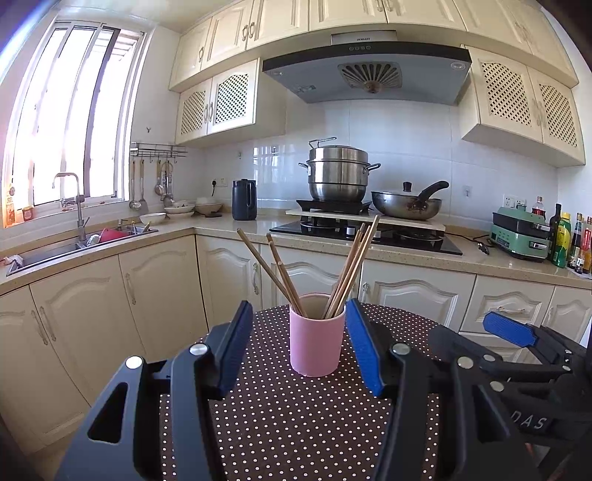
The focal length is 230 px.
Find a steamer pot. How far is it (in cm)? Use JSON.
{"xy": [337, 174], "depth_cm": 90.5}
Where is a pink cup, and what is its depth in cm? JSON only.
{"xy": [316, 335], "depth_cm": 28.8}
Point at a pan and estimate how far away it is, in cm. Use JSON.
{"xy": [407, 202], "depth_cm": 76.7}
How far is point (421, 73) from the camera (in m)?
0.67
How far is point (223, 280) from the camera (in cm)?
106.1
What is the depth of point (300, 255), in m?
0.84
